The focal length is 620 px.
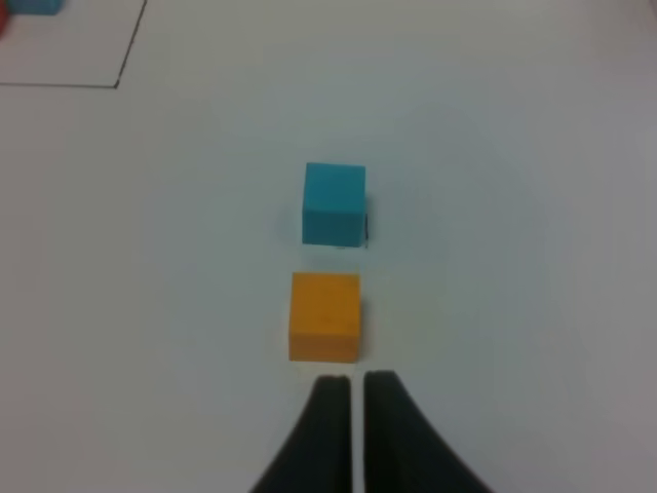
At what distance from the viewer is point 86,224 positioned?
0.433m

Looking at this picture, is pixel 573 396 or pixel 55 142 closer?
pixel 573 396

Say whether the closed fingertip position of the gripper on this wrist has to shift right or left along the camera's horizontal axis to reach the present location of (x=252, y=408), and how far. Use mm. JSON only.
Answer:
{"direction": "left", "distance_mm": 48}

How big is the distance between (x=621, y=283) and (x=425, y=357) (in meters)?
0.148

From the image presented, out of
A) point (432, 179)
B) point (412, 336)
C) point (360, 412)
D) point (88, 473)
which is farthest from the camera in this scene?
point (432, 179)

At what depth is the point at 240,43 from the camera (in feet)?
1.821

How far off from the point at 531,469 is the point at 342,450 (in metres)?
0.296

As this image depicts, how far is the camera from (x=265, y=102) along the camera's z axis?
1.680 feet

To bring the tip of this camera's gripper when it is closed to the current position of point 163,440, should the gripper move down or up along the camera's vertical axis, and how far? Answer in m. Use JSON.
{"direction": "down", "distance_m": 0.077}

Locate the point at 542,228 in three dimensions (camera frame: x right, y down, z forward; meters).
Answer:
(0.151, -0.014, 0.447)

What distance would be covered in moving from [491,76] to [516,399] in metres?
0.293

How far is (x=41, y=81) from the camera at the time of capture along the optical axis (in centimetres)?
51.5

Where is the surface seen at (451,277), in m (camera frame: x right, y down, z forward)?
(0.081, 0.020, 0.420)

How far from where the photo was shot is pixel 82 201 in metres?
0.444

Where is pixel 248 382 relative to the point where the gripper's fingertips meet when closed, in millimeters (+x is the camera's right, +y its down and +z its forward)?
(-51, 50, 251)

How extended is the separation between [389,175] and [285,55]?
159 mm

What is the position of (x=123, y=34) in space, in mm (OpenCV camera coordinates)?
(-182, -188, 554)

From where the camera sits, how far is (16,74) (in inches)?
20.39

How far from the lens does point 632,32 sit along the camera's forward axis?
1.923 feet

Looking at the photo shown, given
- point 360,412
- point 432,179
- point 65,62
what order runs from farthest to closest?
point 65,62 > point 432,179 > point 360,412

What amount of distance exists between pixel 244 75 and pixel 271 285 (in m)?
0.210

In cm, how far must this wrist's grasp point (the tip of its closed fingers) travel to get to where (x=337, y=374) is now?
26.0

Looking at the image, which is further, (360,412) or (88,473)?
(88,473)

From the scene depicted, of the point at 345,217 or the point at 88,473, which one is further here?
the point at 345,217

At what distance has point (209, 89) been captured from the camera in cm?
51.7

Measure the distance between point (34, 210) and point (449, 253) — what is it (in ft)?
0.947

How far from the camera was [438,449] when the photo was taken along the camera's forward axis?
3.52 inches
